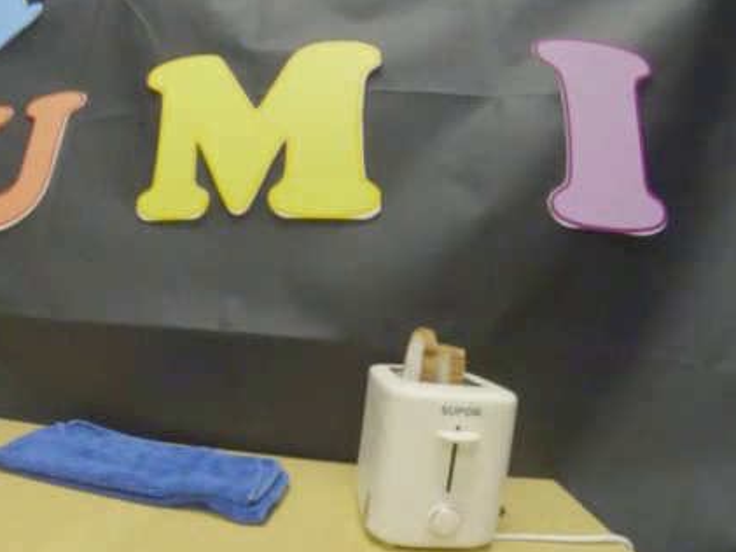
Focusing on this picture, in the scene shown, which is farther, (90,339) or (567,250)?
(90,339)

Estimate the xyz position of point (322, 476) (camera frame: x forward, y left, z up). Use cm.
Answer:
(63.5, 5.1, -27.6)

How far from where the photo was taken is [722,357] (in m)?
0.594

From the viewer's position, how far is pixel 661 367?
2.031 feet

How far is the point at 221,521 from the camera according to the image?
1.497 ft

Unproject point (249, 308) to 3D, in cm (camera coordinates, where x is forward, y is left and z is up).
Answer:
(70.4, 15.2, -4.6)

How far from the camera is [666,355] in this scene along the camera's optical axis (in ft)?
2.028

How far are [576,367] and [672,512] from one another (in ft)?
0.834

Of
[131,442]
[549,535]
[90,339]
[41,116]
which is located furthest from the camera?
[41,116]

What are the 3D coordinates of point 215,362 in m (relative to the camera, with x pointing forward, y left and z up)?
(0.696, 0.198, -0.126)

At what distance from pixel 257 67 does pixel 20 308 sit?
1.817ft

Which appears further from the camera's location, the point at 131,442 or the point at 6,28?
the point at 6,28

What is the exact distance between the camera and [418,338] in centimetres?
58.4

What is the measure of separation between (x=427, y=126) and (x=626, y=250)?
0.298 m

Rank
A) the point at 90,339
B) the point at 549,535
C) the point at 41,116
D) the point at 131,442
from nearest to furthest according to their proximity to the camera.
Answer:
the point at 549,535 → the point at 131,442 → the point at 90,339 → the point at 41,116

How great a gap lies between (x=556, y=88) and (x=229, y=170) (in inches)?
17.94

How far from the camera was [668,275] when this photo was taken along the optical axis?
61.9 cm

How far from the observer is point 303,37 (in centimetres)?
76.1

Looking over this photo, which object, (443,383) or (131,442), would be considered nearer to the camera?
(443,383)

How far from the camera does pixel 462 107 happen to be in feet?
2.279

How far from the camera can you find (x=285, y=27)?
2.528 ft

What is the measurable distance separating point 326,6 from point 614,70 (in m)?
0.422

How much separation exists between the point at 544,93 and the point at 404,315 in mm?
380
